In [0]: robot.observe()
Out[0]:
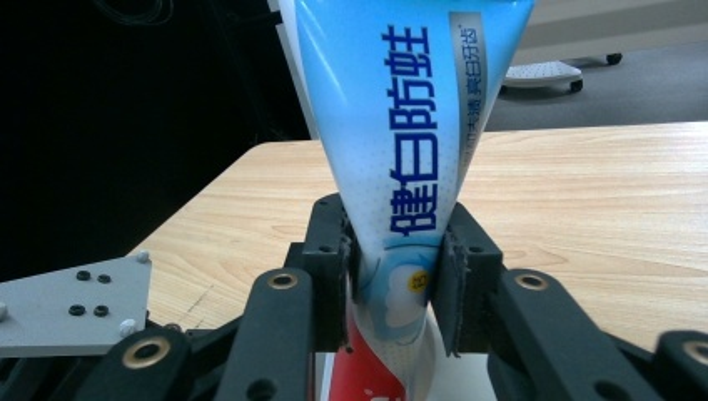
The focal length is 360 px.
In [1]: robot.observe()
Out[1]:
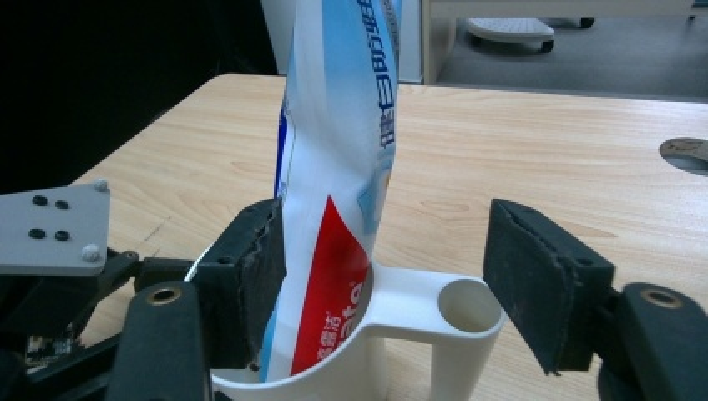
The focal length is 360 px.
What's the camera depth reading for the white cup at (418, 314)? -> 11.6 cm
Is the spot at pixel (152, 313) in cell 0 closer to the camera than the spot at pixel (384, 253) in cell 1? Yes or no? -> no
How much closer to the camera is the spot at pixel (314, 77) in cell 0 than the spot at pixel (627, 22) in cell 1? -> 175.6 cm
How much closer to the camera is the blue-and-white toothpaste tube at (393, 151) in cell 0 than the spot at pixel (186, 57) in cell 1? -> 136.0 cm
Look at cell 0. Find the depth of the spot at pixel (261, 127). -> 150.8 cm
